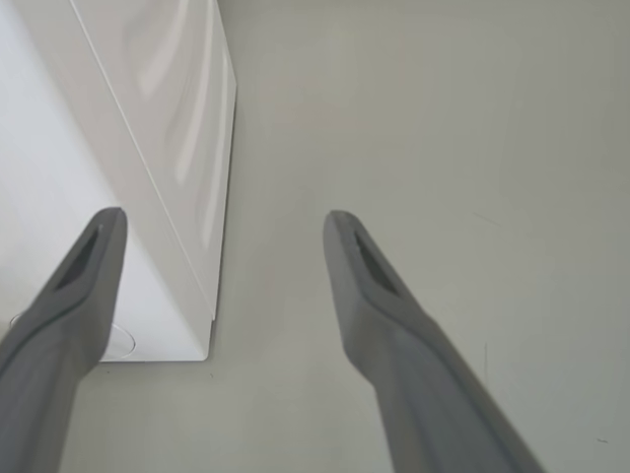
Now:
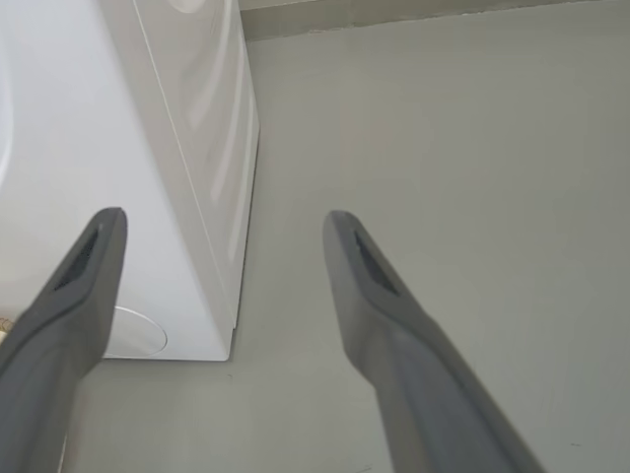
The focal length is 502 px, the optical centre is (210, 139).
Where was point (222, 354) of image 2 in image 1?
[199, 353]
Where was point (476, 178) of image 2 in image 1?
[478, 135]
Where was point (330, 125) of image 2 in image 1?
[313, 82]
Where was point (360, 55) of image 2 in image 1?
[344, 2]
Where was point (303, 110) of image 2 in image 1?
[283, 66]
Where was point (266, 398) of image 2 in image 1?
[251, 401]
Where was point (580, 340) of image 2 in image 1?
[605, 319]
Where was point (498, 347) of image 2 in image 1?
[513, 331]
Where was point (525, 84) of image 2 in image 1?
[527, 27]
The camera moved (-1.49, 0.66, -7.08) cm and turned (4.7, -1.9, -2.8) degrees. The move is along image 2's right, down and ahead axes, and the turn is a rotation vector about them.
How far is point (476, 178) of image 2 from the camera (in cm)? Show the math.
Same point in image 1: (478, 135)
Lens distortion: small
With the camera's turn undone = (478, 135) rotated by (-4.7, 1.9, 2.8) degrees = (500, 190)
Shift in x = 500 - 476 = 24 px
Pixels from centre = 500 - 210 = 290 px
Depth = (focal length * move right - pixels from centre * move ahead) / shift = (502 * (-1.49) - 290 * (-7.08)) / 24 = (-747.98 - (-2053.2)) / 24 = 1305.22 / 24 = 54.4 cm
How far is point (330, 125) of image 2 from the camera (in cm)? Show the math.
Same point in image 1: (313, 82)
Lens distortion: small
With the camera's turn undone = (313, 82) rotated by (-4.7, 1.9, 2.8) degrees = (332, 129)
Shift in y = 129 - 125 = 4 px, too small to triangulate
Estimated depth ≈ 66.8 cm
